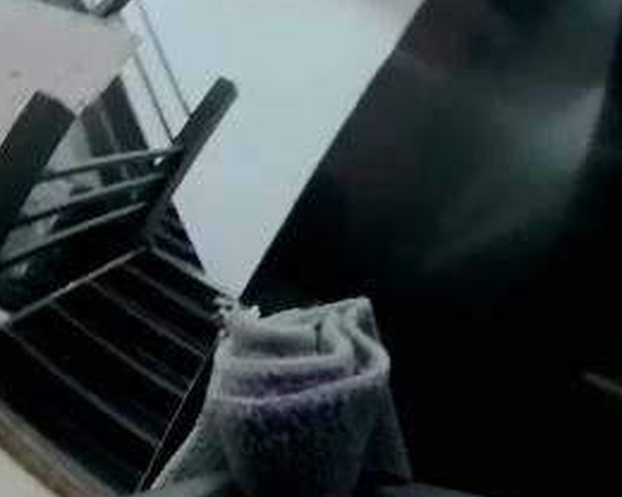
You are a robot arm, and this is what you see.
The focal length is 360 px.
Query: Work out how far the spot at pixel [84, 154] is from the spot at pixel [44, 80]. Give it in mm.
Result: 1153mm
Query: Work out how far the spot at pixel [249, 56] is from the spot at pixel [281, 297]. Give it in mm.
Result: 3670mm
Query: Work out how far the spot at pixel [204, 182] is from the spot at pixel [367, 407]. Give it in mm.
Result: 3324mm
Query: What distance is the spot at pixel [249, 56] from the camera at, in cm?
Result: 329.5cm
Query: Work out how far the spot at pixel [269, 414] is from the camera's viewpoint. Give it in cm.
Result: 7.4cm
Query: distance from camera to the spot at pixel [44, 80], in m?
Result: 1.522m
